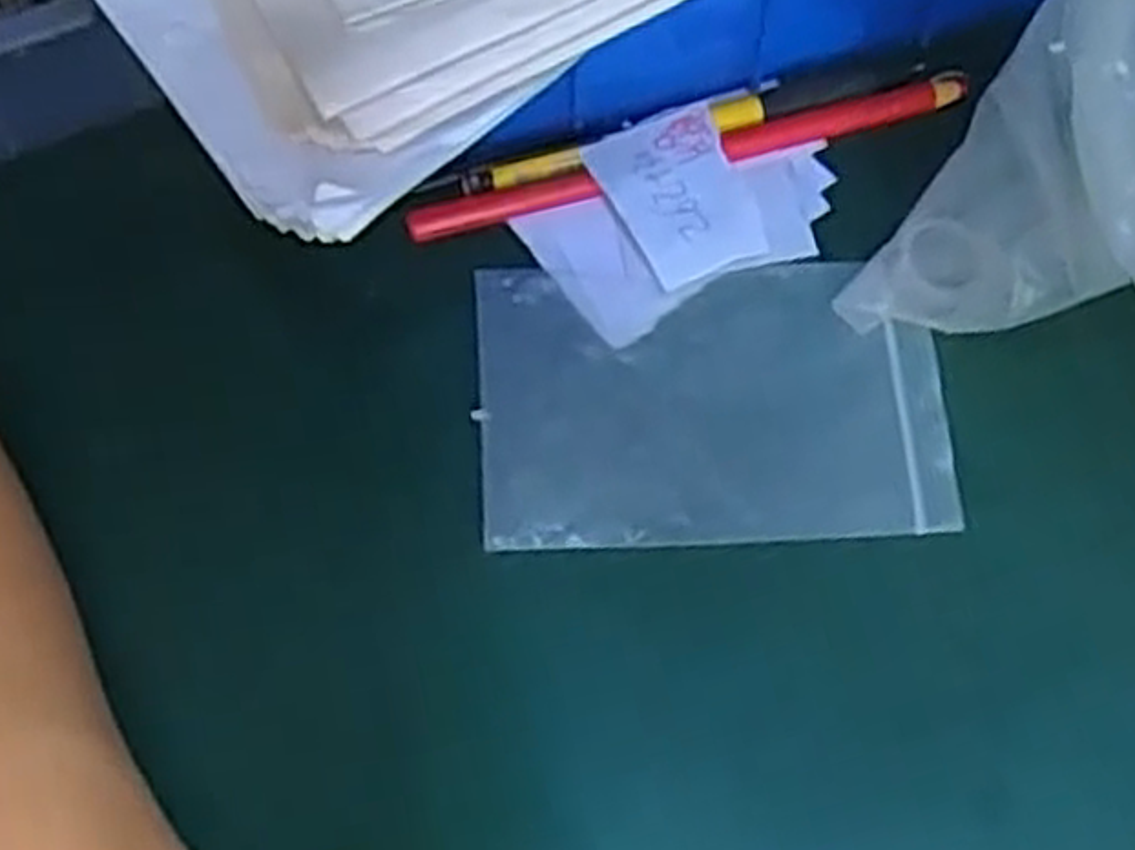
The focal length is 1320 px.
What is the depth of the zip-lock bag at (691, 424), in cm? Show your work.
Opposite edges: (475, 420), (947, 408)
Actual size across the view ≈ 12.6 cm
Apparent size = √((947 - 475)² + (420 - 408)²) = 472 px
Depth = focal length × actual size / apparent size = 1320 × 12.6 / 472 = 35.2 cm
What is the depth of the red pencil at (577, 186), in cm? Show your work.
Opposite edges: (406, 214), (965, 76)
Actual size across the view ≈ 16.4 cm
Apparent size = √((965 - 406)² + (214 - 76)²) = 576 px
Depth = focal length × actual size / apparent size = 1320 × 16.4 / 576 = 37.6 cm
